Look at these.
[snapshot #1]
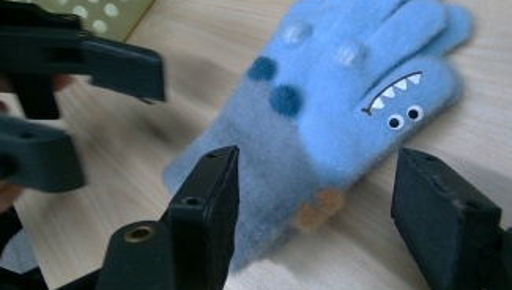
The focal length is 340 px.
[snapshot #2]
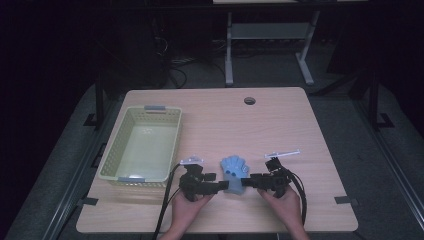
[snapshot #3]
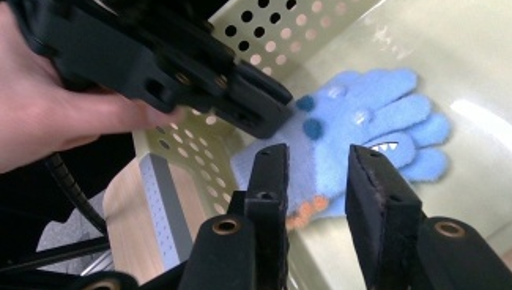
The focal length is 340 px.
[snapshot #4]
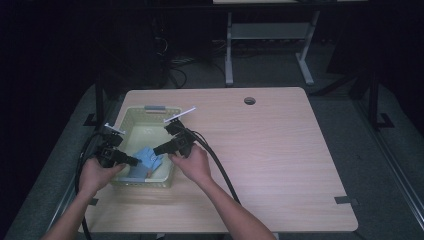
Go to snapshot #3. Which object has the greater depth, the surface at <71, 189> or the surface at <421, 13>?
The surface at <71, 189>.
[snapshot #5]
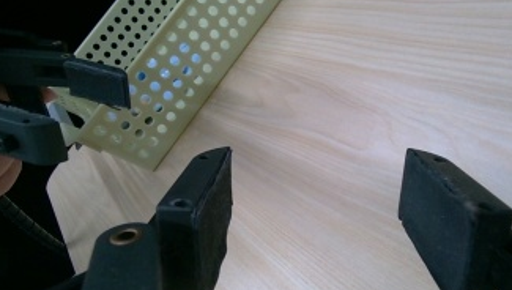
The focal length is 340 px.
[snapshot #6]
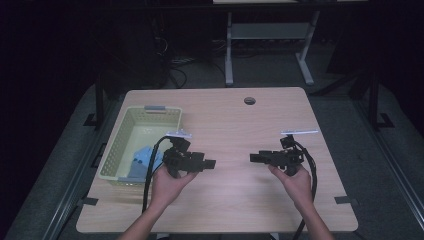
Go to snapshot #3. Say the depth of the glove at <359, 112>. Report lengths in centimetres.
Approx. 21.0 cm.
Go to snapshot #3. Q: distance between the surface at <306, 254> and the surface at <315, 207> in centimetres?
Approx. 3.6 cm.
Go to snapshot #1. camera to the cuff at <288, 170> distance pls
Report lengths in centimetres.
Approx. 12.8 cm.
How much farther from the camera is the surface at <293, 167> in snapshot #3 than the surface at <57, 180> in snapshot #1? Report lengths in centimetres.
9.7 cm.
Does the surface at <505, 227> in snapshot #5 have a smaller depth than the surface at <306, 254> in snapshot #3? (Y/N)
Y.
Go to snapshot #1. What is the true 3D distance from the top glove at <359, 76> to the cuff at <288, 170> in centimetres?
Approx. 4.5 cm.
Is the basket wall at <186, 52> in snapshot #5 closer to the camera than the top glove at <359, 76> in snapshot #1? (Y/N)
N.
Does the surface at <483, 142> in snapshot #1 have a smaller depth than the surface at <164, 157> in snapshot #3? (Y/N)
Y.
